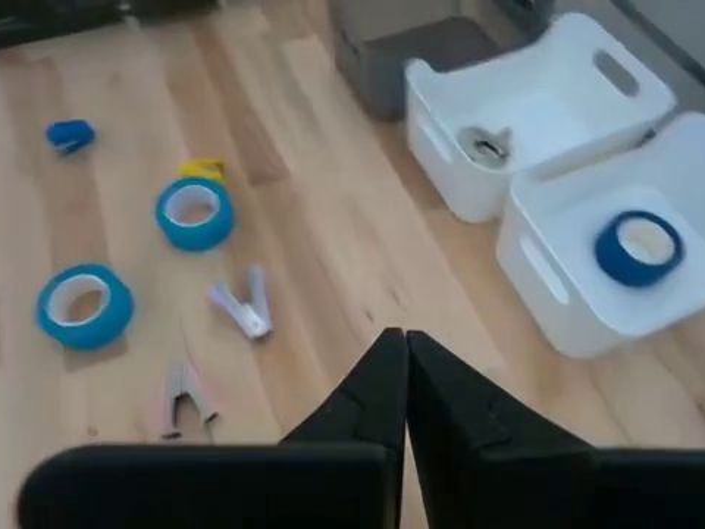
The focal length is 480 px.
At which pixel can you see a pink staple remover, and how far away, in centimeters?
(188,390), 33.6 centimeters

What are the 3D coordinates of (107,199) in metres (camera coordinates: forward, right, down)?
(0.433, -0.220, -0.059)

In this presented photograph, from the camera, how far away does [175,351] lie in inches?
14.36

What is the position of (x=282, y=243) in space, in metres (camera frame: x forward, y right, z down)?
(0.412, -0.060, -0.018)

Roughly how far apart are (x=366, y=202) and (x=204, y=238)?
0.143 meters

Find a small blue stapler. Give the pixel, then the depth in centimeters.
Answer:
[71, 138], 44.9 centimeters

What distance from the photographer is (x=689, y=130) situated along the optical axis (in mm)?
382

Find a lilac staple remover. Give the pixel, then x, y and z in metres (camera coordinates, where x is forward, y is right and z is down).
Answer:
[243, 307], at (0.365, -0.083, 0.033)

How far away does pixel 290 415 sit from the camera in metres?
0.342

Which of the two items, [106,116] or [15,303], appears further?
[106,116]

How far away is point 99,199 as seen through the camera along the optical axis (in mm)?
432

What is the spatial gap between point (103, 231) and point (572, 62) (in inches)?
18.22

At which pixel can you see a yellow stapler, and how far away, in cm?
[203, 168], 43.3 cm

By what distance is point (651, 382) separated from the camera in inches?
13.90

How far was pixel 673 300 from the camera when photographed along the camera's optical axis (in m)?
0.381

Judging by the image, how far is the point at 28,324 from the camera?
37.4 cm

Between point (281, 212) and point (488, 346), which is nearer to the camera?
point (488, 346)

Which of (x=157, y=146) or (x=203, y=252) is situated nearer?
(x=203, y=252)

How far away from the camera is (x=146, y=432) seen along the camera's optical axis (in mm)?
336

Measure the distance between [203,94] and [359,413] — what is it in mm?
498
